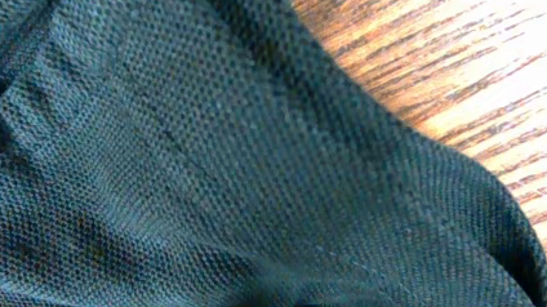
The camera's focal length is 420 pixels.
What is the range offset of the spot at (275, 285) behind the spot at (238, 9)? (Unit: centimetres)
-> 2.1 centimetres
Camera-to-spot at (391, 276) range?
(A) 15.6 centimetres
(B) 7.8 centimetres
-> (B) 7.8 centimetres
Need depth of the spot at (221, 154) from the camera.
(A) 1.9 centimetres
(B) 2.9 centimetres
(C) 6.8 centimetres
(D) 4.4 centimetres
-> (C) 6.8 centimetres
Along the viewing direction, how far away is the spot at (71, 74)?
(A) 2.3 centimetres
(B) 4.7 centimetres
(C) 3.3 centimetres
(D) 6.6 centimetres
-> (D) 6.6 centimetres
